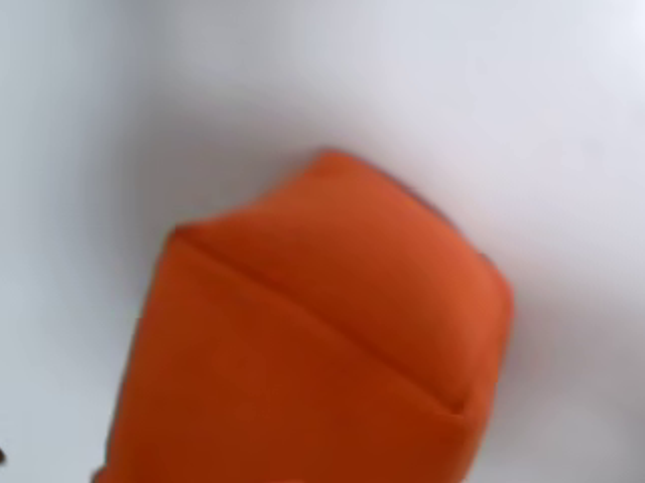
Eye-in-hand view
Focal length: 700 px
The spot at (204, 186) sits 0.184 meters from the camera.
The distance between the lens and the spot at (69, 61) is 0.179 meters.
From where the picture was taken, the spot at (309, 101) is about 0.168 meters away.
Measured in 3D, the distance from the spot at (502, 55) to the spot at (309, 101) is 0.048 meters.
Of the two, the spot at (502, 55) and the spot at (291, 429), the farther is the spot at (502, 55).
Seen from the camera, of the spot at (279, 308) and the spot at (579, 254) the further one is the spot at (579, 254).
